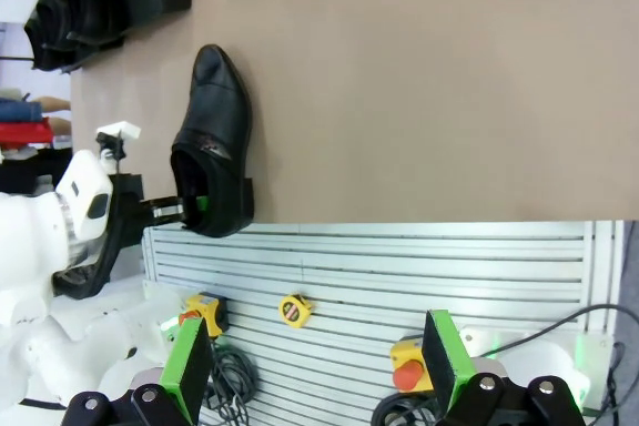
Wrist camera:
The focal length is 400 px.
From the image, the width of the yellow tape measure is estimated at 0.062 m.
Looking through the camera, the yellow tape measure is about 0.736 m away.
